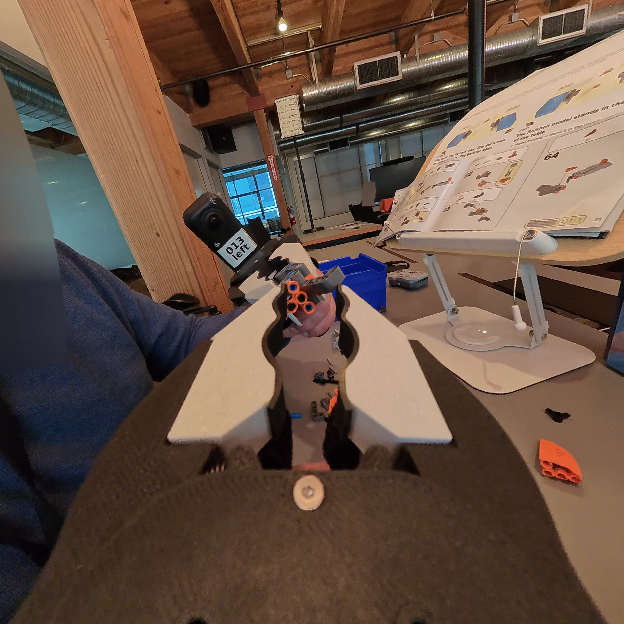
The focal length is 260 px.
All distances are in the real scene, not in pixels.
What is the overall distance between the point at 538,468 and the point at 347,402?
0.264 m

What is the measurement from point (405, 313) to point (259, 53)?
5217 millimetres

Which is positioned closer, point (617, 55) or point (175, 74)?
point (617, 55)

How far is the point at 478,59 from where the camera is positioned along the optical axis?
869mm

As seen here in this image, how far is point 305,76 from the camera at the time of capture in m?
4.293

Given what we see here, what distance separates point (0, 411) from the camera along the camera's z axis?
0.206 meters

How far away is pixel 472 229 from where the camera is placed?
12.37 inches

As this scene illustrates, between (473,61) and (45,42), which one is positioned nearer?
(45,42)

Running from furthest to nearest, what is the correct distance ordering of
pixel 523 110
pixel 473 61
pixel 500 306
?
pixel 473 61 > pixel 500 306 > pixel 523 110

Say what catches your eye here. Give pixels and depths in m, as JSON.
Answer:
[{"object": "blue bin", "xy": [361, 273], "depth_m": 0.552}, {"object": "orange curved panel", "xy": [559, 462], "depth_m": 0.211}, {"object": "open instruction booklet", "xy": [523, 169], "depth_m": 0.302}, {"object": "grey table", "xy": [593, 532], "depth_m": 0.180}, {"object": "white stand", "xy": [489, 337], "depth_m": 0.395}, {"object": "black pin", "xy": [557, 414], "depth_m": 0.261}]

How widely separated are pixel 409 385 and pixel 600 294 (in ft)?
2.036

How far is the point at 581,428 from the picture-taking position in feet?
0.817

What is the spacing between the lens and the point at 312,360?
465mm

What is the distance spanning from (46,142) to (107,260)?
142.8cm

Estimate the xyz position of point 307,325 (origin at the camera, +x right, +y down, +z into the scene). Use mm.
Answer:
(-5, 15, 290)

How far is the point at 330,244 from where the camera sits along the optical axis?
6.751 ft

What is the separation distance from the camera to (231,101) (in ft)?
14.469

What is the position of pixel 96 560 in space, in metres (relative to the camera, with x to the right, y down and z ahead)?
(-0.034, 0.039, 0.041)
